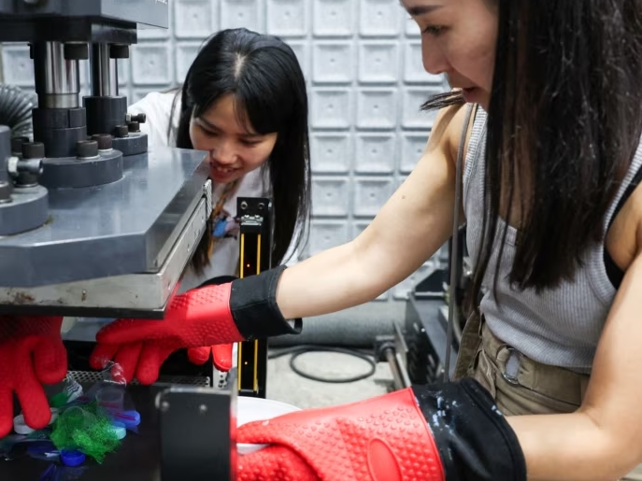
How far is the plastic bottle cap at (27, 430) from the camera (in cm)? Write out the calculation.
Endpoints: (12, 424), (58, 416)
True size ~ 4.8 cm
Size in pixels = sqrt((58 - 12)**2 + (424 - 416)**2) = 47 px
Focal length ~ 650 px
Depth = focal length * true size / size in pixels = 650 * 4.8 / 47 = 66.4 cm
